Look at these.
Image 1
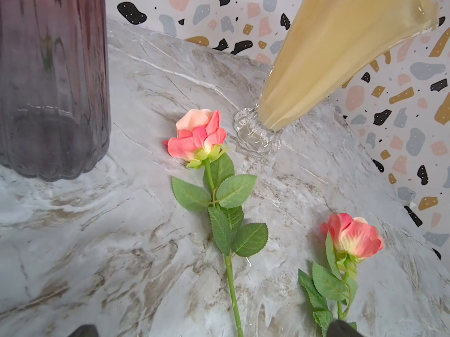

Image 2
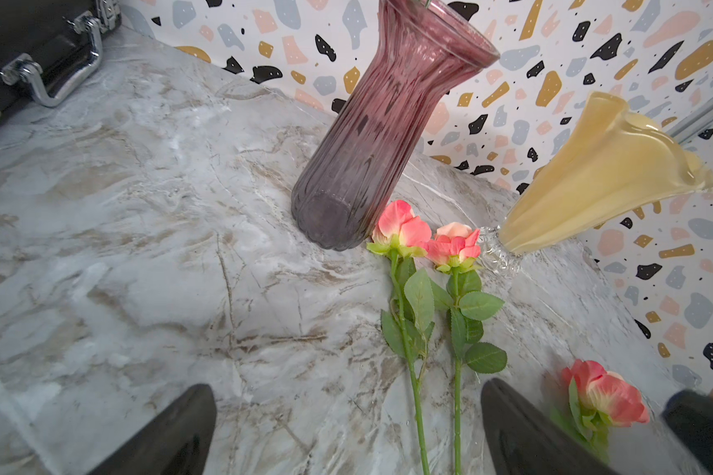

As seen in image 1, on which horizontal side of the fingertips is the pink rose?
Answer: right
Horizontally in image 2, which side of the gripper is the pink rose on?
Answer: right
